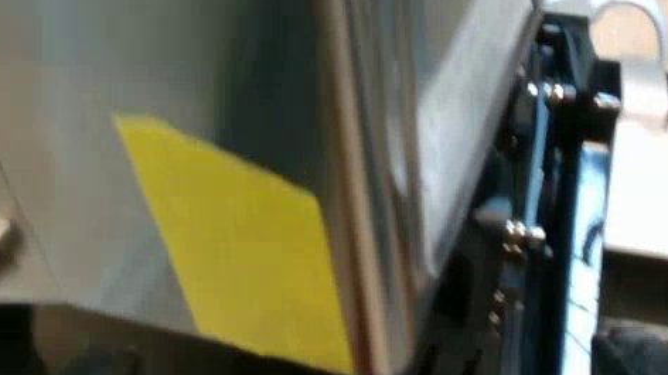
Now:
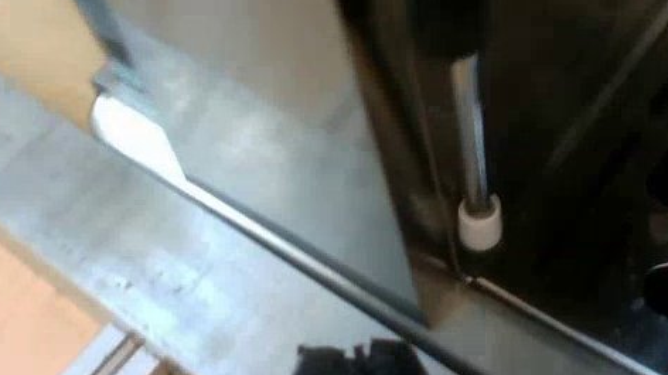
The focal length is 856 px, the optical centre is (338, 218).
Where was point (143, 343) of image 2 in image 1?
out of view
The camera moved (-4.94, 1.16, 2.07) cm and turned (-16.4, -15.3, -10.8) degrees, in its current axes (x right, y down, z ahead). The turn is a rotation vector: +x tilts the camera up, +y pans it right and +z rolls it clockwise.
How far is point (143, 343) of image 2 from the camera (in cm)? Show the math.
Same point in image 1: out of view, so can't triangulate
Depth by eye ≈ 30.8 cm
